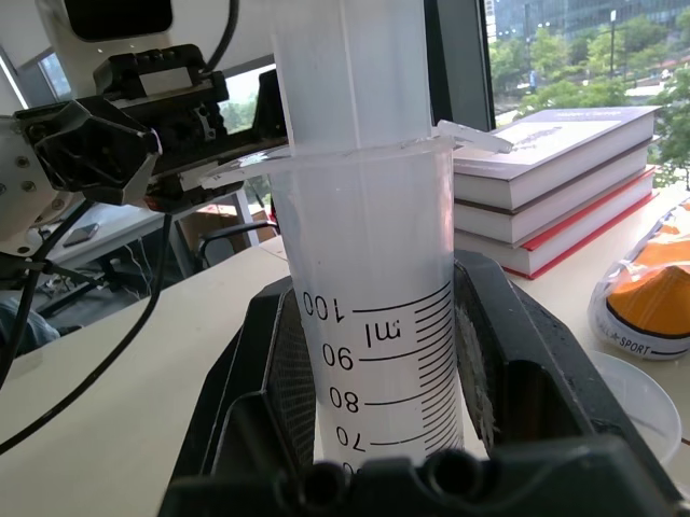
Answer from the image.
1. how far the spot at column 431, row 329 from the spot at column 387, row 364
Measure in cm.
~1cm
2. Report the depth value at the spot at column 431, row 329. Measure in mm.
~79mm
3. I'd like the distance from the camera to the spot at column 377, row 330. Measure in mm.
~76mm
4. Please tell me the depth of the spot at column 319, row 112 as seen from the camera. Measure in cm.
~7cm
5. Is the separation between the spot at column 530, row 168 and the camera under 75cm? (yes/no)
yes
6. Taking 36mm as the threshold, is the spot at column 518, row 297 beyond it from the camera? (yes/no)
yes
